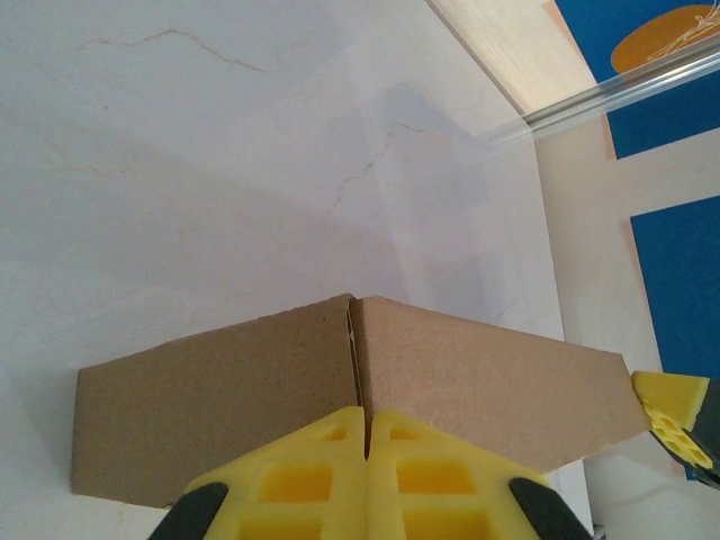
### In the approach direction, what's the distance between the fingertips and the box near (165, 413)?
3.9cm

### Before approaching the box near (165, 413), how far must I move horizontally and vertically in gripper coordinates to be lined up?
Left: 6.5cm / down: 3.2cm

